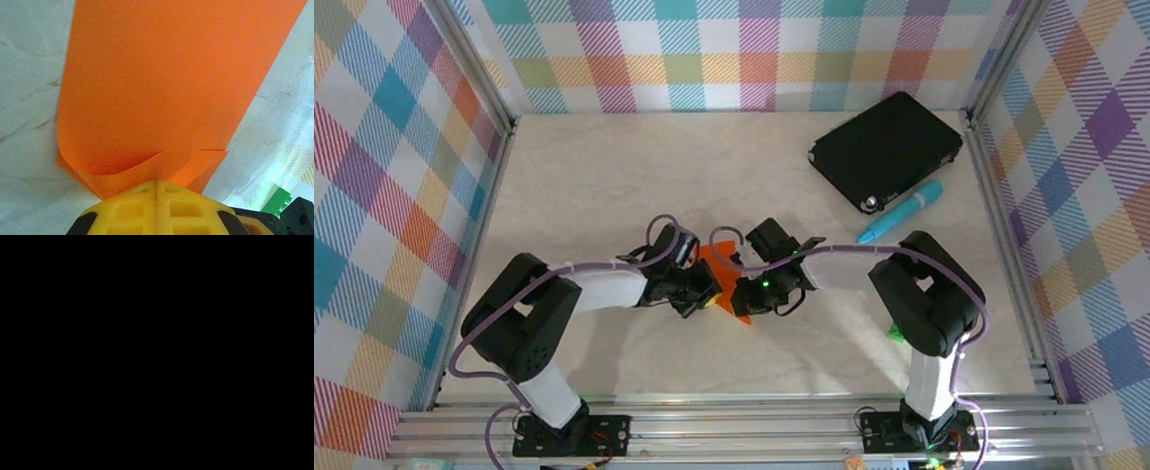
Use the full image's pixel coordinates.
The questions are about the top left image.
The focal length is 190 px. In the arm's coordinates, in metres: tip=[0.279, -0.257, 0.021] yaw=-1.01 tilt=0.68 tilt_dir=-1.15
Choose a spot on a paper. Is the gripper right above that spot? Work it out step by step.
Paper: pixel (166, 83)
Where the gripper would land: (152, 187)
Gap right in the picture: about 0.006 m
Gap up in the picture: about 0.053 m
Picture right, in the arm's axes = (cos(yaw), sin(yaw)) = (cos(-1.01), sin(-1.01)) = (0.532, -0.847)
Picture up, in the arm's axes = (-sin(yaw), cos(yaw)) = (0.847, 0.532)
Move = gap right * picture right + gap up * picture up = 0.006 * (0.532, -0.847) + 0.053 * (0.847, 0.532) = (0.048, 0.023) m
Goal = tip + move = (0.279, -0.257) + (0.048, 0.023) = (0.327, -0.234) m
Distance to move = sqrt(0.048^2 + 0.023^2) = 0.053 m
Lined up (within 0.02 m)? 0.053 >= 0.02, so no
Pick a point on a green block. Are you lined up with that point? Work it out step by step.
Green block: pixel (279, 200)
Where the gripper would land: (152, 187)
Gap right in the picture: about 0.264 m
Gap up in the picture: about -0.220 m
Picture right, in the arm's axes = (cos(yaw), sin(yaw)) = (cos(-1.01), sin(-1.01)) = (0.532, -0.847)
Picture up, in the arm's axes = (-sin(yaw), cos(yaw)) = (0.847, 0.532)
Move = gap right * picture right + gap up * picture up = 0.264 * (0.532, -0.847) + (-0.220) * (0.847, 0.532) = (-0.046, -0.341) m
Goal = tip + move = (0.279, -0.257) + (-0.046, -0.341) = (0.233, -0.598) m
Distance to move = sqrt((-0.046)^2 + (-0.341)^2) = 0.344 m
Lined up (within 0.02 m)? 0.344 >= 0.02, so no
